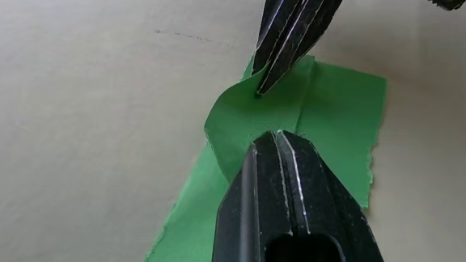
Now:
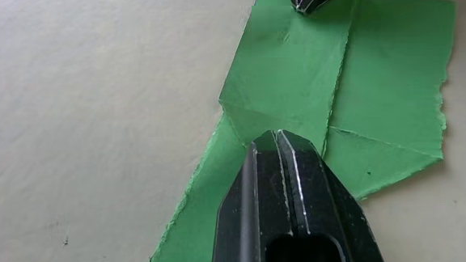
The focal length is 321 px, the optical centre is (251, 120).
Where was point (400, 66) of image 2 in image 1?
[342, 130]
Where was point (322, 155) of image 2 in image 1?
hidden
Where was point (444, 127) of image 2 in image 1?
[371, 181]
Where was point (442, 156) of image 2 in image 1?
[368, 205]
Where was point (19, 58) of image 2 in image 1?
[15, 95]
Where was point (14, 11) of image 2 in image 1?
[12, 50]
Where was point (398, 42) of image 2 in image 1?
[342, 109]
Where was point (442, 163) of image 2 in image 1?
[367, 211]
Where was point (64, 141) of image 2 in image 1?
[57, 175]
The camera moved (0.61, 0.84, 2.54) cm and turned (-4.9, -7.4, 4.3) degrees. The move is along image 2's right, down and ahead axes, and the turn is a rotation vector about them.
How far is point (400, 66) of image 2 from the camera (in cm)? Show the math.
In image 1: (342, 130)
Lens distortion: small
Without the rotation = (342, 130) rotated by (4.9, 7.4, -4.3) degrees = (388, 94)
Disparity in y = 94 - 66 = 28 px
Pixels from centre = 94 - 120 = -26 px
Depth = (focal length * move down - pixels from centre * move ahead) / disparity = (321 * 0.84 - (-26) * 2.54) / 28 = (269.64 - (-66.04)) / 28 = 335.68 / 28 = 12.0 cm
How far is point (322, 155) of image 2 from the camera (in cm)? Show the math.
In image 1: hidden, so can't triangulate
Estimated depth: about 10.3 cm
